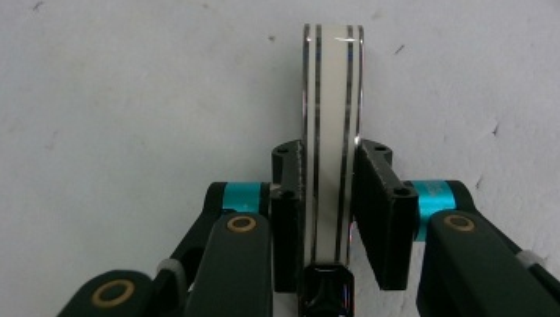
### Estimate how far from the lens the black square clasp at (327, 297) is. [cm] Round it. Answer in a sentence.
In camera coordinates, the black square clasp at (327, 297) has a depth of 9 cm.

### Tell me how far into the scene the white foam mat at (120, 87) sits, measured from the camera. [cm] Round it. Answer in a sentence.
Relative to the camera, the white foam mat at (120, 87) sits at a depth of 12 cm.

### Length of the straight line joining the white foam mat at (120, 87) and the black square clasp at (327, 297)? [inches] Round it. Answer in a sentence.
The vector from the white foam mat at (120, 87) to the black square clasp at (327, 297) has a length of 4 in.

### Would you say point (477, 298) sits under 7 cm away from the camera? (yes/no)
Yes

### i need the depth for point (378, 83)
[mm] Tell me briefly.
Point (378, 83) lies at roughly 116 mm from the camera.

